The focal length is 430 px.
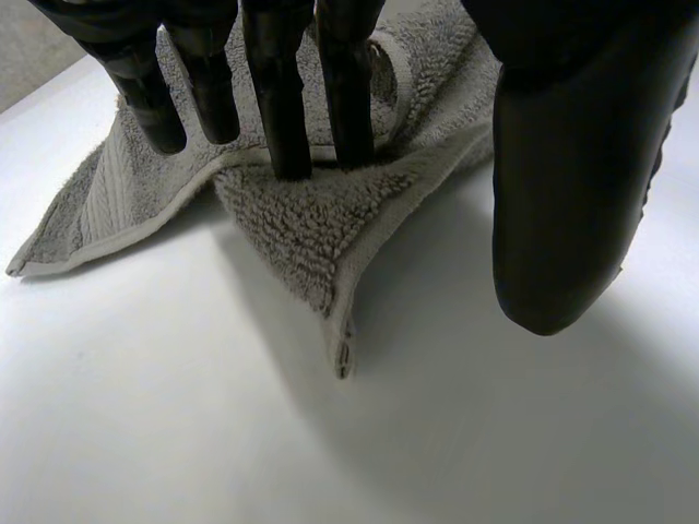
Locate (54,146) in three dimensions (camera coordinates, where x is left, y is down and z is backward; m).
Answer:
(0.280, -0.112, -0.401)

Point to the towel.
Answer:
(296, 218)

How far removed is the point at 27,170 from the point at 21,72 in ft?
1.27

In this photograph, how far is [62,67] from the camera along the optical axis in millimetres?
656

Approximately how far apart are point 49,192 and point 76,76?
350 mm

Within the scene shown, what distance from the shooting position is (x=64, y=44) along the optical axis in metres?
0.65

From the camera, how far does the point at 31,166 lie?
1.277ft

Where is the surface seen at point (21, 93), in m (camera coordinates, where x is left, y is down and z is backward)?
(0.505, -0.265, -0.653)

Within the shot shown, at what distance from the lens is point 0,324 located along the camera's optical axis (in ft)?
0.73

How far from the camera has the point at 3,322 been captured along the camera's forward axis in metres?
0.22

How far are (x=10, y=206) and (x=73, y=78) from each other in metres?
0.34

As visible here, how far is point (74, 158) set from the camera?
1.159ft

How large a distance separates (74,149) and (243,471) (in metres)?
0.34

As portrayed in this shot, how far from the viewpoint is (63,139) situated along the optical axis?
40.3 centimetres

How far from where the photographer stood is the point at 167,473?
0.516ft
